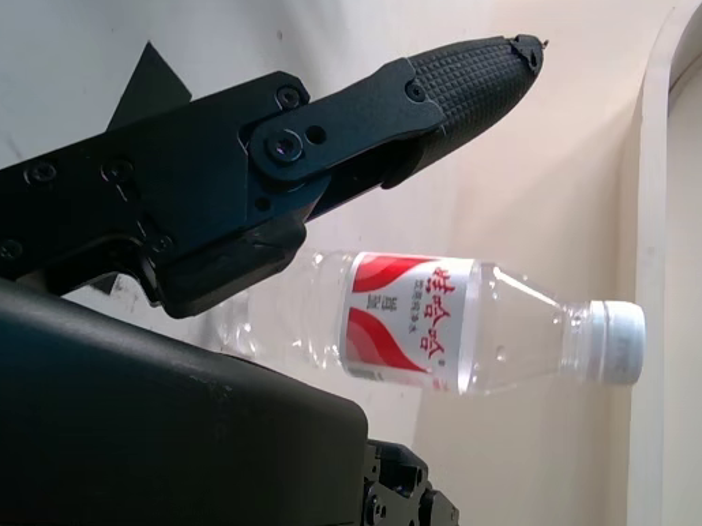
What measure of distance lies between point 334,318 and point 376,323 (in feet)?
0.063

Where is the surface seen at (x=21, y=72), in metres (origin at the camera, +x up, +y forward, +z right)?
(0.053, 0.145, -0.092)

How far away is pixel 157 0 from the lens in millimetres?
196

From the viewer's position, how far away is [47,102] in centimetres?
15.3

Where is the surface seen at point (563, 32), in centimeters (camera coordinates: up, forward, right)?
(45.6, 107.2, 41.9)

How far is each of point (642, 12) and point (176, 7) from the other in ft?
3.674

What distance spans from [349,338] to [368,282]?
2.5 cm

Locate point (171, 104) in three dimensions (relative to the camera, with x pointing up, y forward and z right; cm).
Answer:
(6.2, 20.6, -7.0)

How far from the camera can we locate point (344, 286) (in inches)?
8.97

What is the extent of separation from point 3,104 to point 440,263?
0.528 ft

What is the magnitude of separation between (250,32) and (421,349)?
0.173m

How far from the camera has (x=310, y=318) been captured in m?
0.233

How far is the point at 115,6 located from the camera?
17.6cm

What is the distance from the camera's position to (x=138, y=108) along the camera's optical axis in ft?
0.619

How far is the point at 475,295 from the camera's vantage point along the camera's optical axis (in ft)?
0.704

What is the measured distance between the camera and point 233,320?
0.248 meters

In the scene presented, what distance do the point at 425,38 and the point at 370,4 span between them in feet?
0.580

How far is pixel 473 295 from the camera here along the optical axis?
215 mm
